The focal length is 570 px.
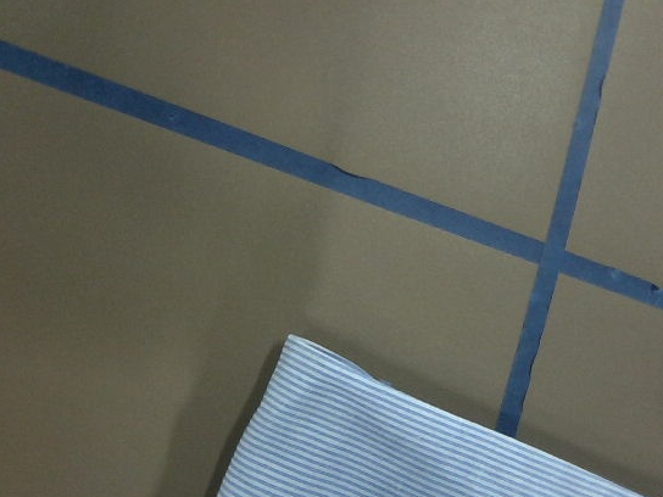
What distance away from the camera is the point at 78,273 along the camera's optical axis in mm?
205

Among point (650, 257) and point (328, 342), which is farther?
point (650, 257)

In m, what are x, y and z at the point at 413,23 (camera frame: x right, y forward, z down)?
(0.034, 0.236, -0.093)

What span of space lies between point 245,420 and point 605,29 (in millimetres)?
229

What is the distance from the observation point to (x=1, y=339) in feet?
0.650

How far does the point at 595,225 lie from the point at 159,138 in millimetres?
185

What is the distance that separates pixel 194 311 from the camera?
0.693 feet

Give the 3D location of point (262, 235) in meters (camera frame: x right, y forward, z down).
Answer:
(-0.026, 0.218, -0.005)

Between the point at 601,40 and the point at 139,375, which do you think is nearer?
the point at 139,375

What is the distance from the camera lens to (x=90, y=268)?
0.674 ft

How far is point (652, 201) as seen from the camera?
0.251 metres

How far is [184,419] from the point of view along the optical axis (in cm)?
20.8

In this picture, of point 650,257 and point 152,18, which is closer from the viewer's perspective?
point 152,18

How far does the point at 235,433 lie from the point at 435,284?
0.317ft

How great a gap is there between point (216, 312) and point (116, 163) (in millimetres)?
66

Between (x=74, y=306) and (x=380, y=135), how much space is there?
0.433 feet

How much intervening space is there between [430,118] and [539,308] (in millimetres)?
92

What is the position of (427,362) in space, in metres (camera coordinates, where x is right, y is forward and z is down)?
(0.038, 0.226, 0.046)

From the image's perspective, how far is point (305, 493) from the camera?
20.4cm

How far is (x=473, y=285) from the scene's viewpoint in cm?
23.2

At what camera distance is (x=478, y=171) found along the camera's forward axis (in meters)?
0.236
